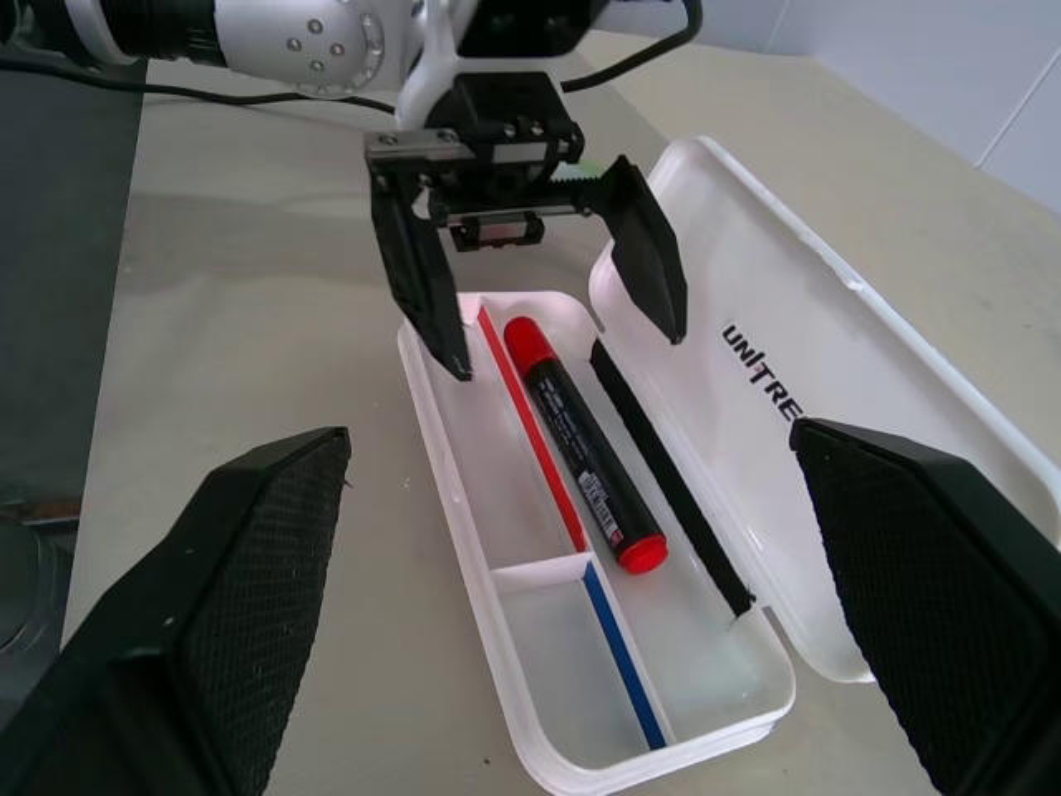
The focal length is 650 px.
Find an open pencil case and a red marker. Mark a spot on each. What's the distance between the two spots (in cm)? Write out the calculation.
Open pencil case: pixel (703, 740), depth ~ 17.5 cm
Red marker: pixel (581, 438), depth ~ 24.5 cm
Offset in the image plane ~ 8.2 cm
Depth offset = 24.5 - 17.5 = 7.0 cm
Distance = sqrt(offset in the image plane**2 + depth offset**2) = sqrt(8.2**2 + 7.0**2) = 10.8 cm
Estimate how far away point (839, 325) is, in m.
0.210
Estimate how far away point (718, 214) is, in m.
0.253
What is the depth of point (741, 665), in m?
0.209
